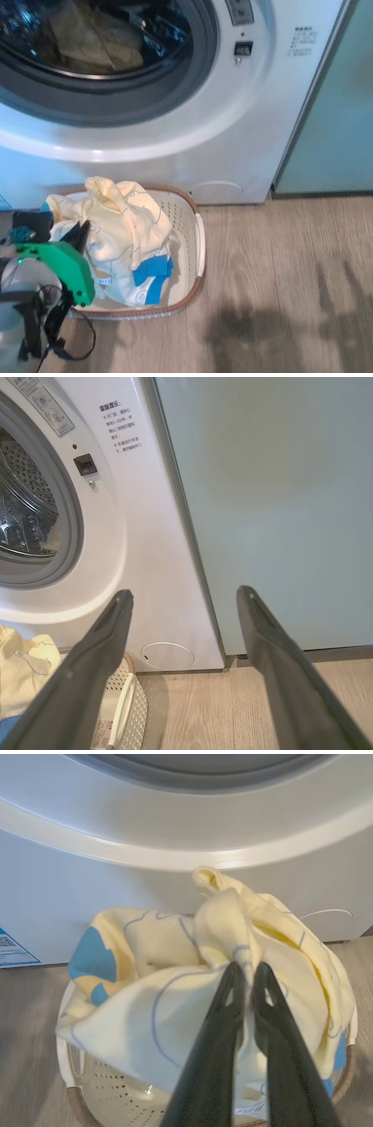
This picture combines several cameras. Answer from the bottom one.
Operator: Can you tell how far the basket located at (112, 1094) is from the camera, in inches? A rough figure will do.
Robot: I'd say 14in.
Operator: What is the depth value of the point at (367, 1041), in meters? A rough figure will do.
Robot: Depth: 0.42m.
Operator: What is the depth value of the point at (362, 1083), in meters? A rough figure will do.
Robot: Roughly 0.40m from the viewpoint.
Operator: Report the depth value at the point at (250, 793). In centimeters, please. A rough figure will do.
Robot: About 24cm from the camera.
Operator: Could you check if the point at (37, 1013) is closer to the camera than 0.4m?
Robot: Nope.
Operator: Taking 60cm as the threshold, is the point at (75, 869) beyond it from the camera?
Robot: Nope.
